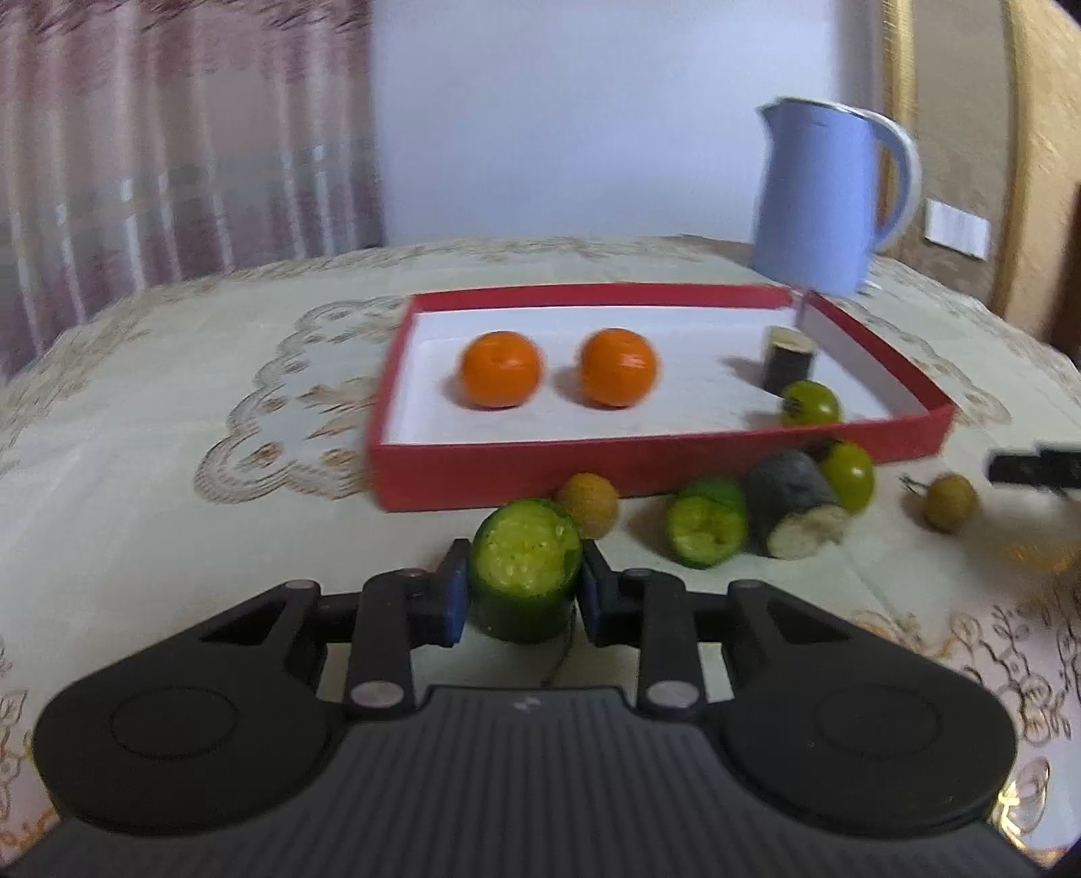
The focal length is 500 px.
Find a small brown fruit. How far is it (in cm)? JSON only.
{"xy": [590, 496], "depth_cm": 17.4}
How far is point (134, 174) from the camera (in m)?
0.592
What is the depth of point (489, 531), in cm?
13.7
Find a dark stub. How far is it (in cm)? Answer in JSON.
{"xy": [787, 359], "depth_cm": 27.5}
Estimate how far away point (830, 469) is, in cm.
18.5
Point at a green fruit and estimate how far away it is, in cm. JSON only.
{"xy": [811, 403], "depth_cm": 22.6}
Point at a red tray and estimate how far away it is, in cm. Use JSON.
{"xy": [608, 465], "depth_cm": 19.7}
